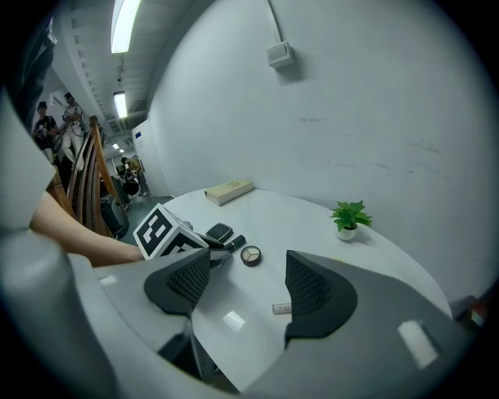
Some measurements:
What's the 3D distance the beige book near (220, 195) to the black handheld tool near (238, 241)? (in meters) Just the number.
0.270

